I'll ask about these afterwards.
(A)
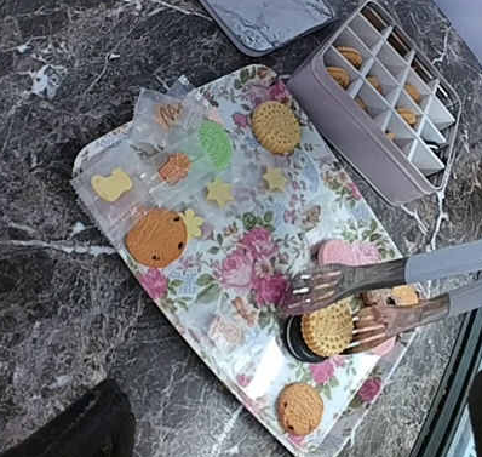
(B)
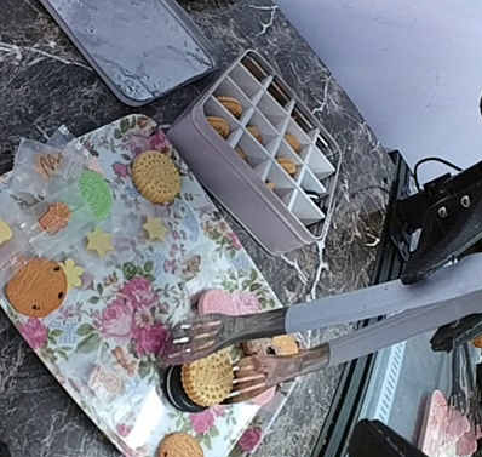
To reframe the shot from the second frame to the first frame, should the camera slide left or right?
Left
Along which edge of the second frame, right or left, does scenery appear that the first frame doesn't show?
Right
